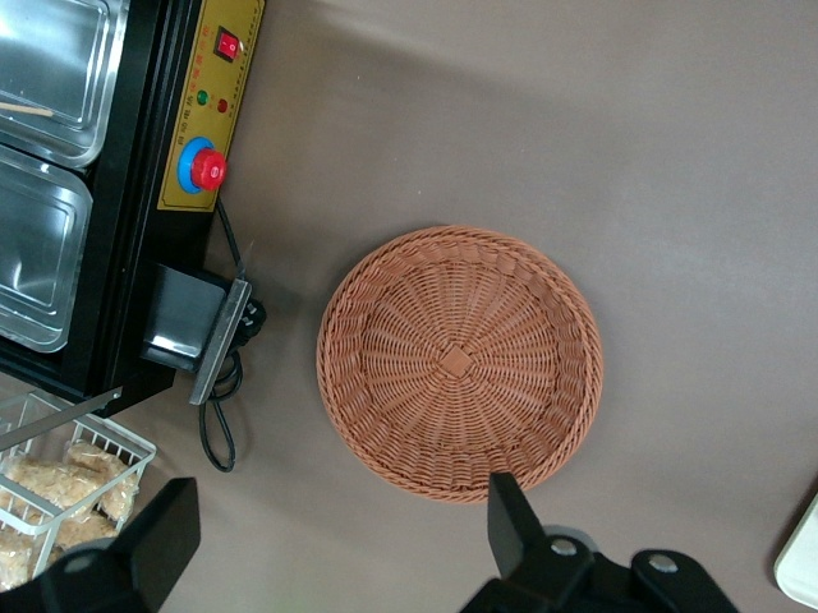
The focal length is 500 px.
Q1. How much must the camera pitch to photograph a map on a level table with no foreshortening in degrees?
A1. 14

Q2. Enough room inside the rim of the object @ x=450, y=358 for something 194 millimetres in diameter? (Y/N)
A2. Y

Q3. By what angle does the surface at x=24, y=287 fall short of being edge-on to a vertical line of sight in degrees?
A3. 87

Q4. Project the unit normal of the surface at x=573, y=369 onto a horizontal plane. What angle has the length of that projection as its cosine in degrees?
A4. 30

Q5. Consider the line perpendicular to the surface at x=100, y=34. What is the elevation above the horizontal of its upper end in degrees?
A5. 84

